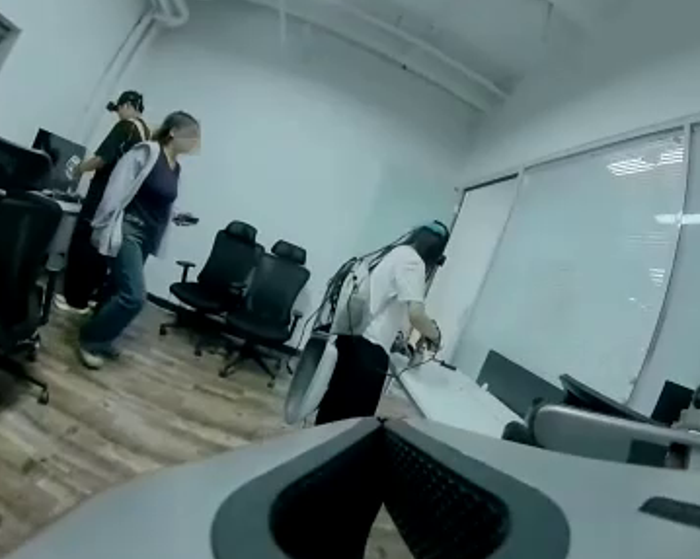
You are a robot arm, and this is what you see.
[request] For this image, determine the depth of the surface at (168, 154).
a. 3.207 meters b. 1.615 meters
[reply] b
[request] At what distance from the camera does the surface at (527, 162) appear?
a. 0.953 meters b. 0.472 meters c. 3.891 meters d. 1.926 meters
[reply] d
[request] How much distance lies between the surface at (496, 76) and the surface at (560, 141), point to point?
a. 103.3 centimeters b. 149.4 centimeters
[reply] b
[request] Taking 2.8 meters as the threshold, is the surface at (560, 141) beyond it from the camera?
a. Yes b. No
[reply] b
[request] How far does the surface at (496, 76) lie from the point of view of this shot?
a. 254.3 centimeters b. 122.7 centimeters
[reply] a
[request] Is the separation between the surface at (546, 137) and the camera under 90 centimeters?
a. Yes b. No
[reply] b
